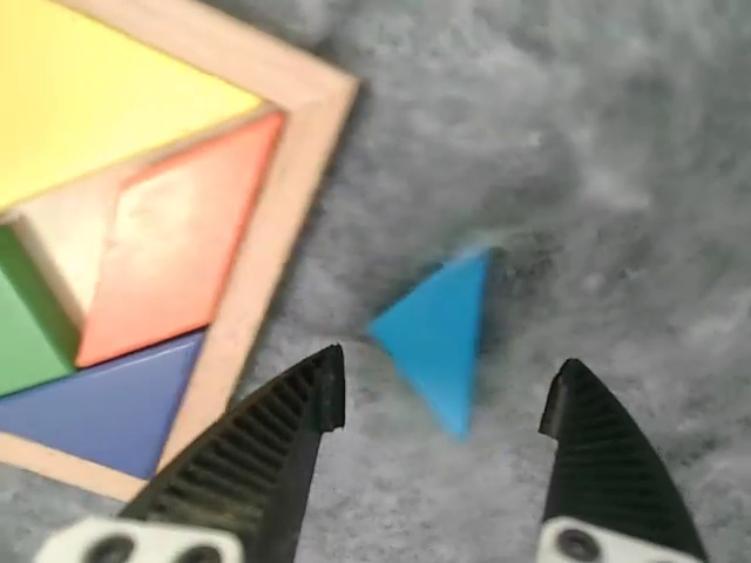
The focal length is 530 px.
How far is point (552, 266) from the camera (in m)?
0.122
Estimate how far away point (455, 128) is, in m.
0.110
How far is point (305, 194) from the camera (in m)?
0.107
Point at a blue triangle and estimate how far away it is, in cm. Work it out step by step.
Location: (440, 334)
Opposite edges: (372, 320), (478, 336)
Span in pixels = sqrt((478 - 372)^2 + (336 - 320)^2) = 107 px
Physical span ≈ 2.4 cm
Depth = focal length * physical span / span in pixels = 530 * 2.4 / 107 = 11.9 cm
